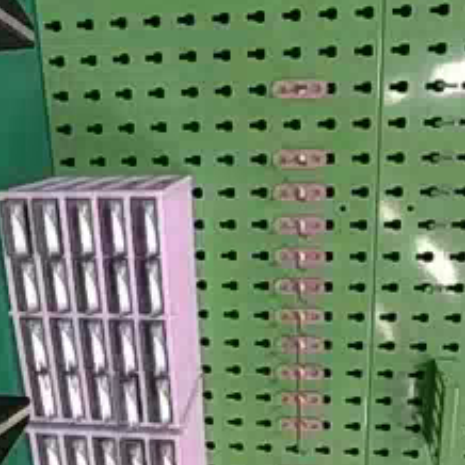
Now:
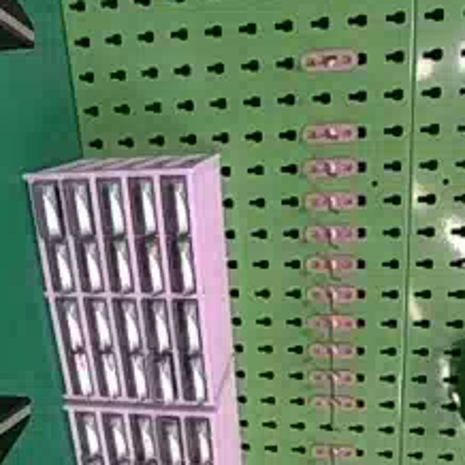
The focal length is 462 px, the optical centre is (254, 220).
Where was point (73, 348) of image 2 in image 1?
[37, 369]
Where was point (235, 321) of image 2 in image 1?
[203, 341]
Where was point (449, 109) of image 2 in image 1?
[413, 139]
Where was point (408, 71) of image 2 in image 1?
[375, 101]
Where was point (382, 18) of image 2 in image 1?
[351, 50]
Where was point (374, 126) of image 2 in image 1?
[342, 153]
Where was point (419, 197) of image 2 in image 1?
[385, 222]
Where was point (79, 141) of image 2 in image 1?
[51, 159]
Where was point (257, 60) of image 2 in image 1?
[229, 86]
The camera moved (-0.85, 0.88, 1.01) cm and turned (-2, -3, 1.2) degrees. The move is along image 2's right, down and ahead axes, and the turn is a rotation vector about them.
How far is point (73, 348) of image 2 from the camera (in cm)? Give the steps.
Same point in image 1: (37, 369)
Lens distortion: small
With the camera's turn undone = (37, 369) rotated by (2, 3, -1.2) degrees = (71, 352)
Parallax in y = 352 − 348 = 4 px, too small to triangulate
Depth ≈ 63.7 cm
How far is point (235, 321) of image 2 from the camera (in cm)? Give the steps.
Same point in image 1: (203, 341)
Lens distortion: small
With the camera's turn undone = (203, 341) rotated by (2, 3, -1.2) degrees = (230, 324)
Parallax in x = 230 − 235 = -5 px, too small to triangulate
Depth ≈ 77.7 cm
